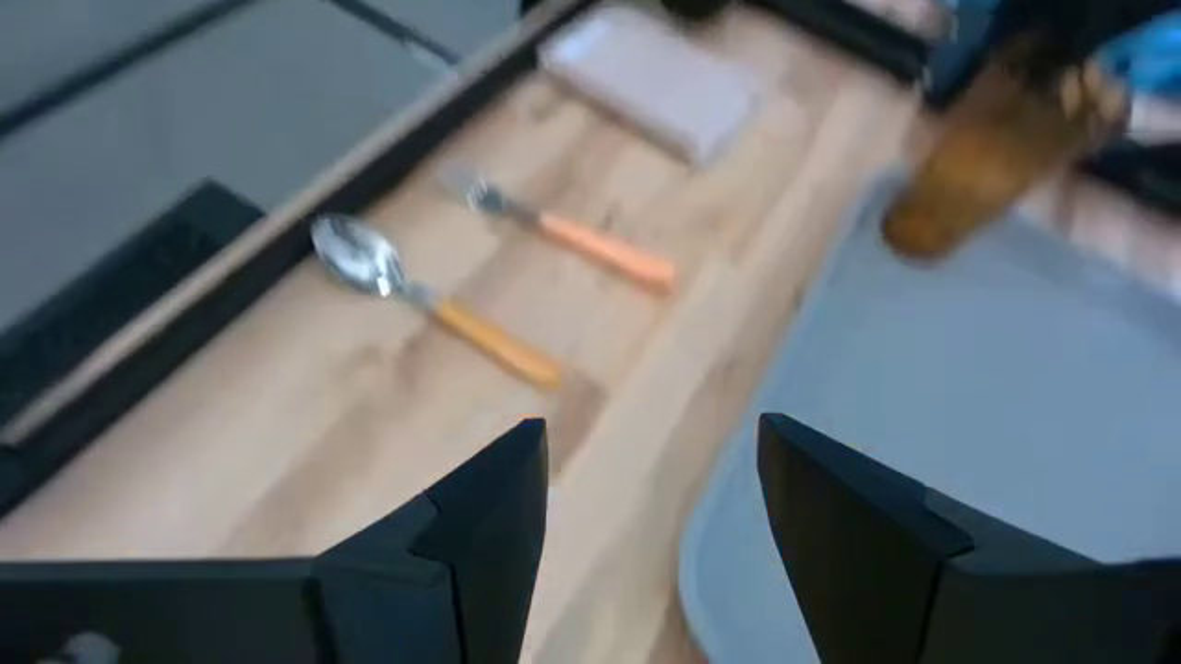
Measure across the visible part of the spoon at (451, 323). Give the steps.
Physical span ≈ 18.6 cm
Endpoints: (314, 223), (533, 383)
Apparent span = √((533 - 314)² + (383 - 223)²) = 271 px
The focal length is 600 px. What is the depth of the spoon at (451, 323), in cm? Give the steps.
Depth = focal length × physical span / apparent span = 600 × 18.6 / 271 = 41.2 cm
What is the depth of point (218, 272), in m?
0.393
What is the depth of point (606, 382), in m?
0.407
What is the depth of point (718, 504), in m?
0.374
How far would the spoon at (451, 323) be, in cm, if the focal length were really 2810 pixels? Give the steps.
Depth = focal length × physical span / apparent span = 2810 × 18.6 / 271 = 192.9 cm
